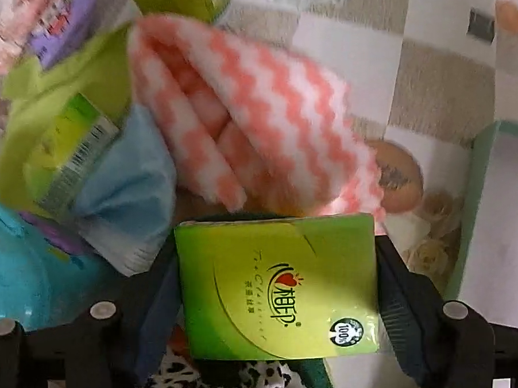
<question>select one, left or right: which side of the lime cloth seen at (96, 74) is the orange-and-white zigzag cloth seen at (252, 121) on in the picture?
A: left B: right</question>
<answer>B</answer>
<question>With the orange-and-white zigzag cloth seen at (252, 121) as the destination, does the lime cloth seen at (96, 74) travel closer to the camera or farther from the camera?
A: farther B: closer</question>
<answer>B</answer>
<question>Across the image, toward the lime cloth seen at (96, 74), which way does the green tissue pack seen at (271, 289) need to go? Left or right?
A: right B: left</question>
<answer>B</answer>
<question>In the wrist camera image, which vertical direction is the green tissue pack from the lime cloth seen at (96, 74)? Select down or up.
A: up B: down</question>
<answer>B</answer>
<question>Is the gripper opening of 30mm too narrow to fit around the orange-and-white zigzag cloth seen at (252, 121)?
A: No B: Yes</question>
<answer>B</answer>
